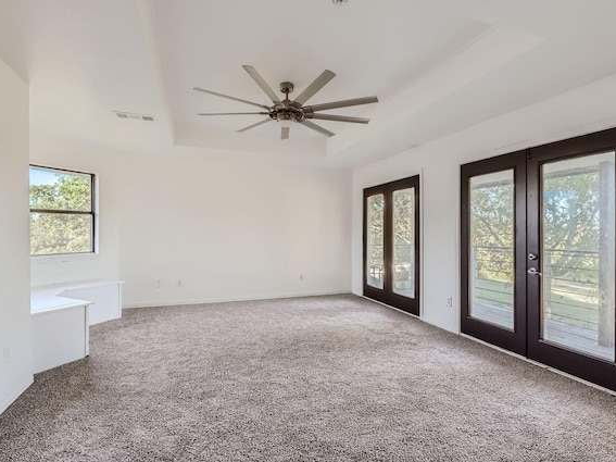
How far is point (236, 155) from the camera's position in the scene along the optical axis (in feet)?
19.0

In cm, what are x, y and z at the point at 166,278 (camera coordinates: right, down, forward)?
(-241, 82, 582)

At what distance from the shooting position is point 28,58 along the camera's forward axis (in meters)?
2.47

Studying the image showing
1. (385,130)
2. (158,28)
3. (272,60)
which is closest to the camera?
(158,28)

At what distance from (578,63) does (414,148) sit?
2.54m

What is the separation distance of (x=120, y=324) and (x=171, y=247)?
1592 mm

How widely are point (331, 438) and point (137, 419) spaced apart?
51.9 inches

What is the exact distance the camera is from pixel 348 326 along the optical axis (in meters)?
4.57

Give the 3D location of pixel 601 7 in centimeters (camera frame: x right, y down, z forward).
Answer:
(167, -128, 195)

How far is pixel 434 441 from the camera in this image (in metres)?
2.08

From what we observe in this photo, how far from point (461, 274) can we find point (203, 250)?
164 inches

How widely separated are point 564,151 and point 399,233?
9.03 feet

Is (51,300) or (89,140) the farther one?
(89,140)

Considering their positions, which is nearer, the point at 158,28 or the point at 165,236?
the point at 158,28

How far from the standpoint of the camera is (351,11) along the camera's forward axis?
2417 millimetres

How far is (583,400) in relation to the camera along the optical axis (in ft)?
8.44

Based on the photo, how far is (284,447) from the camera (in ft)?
6.62

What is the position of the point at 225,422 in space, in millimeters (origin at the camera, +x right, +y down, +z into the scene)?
(-551, 1275, 2272)

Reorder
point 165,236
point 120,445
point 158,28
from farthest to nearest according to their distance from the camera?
point 165,236
point 158,28
point 120,445

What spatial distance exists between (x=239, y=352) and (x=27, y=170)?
8.19 ft

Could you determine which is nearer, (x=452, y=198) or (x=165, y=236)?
(x=452, y=198)

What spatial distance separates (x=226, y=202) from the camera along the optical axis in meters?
6.16

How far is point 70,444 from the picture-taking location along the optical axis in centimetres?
204
